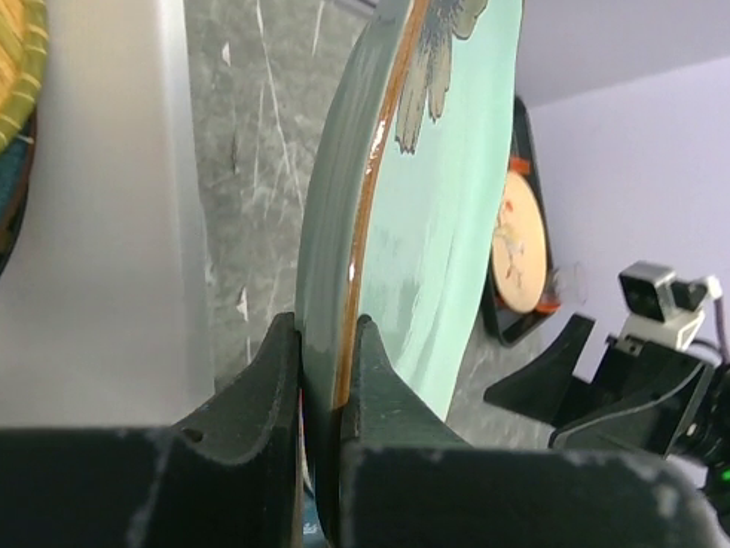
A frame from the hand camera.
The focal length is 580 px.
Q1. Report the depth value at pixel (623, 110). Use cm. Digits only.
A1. 88.3

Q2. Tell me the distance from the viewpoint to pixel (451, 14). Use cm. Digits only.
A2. 17.4

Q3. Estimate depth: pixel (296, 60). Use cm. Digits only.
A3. 51.7

